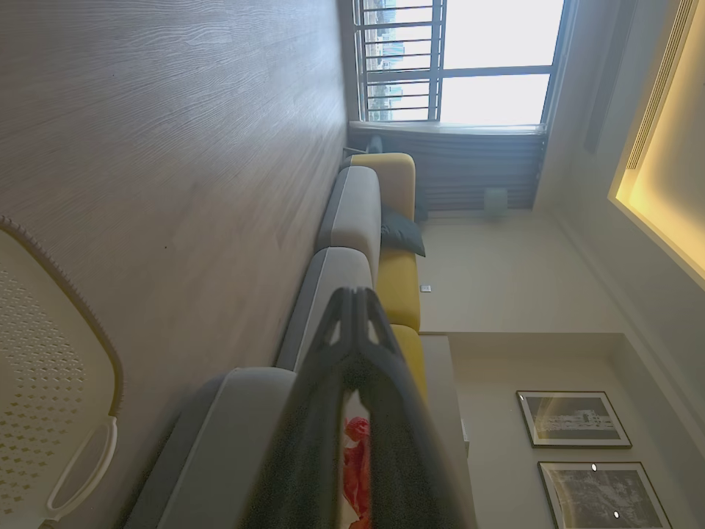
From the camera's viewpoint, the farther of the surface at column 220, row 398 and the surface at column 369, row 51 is the surface at column 369, row 51.
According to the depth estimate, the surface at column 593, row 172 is 3.59 metres from the camera.
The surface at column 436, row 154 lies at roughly 3.85 metres from the camera.
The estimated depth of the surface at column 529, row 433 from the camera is 2.47 metres.
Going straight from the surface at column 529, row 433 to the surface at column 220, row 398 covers 2.45 metres.
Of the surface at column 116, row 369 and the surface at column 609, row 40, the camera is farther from the surface at column 609, row 40.
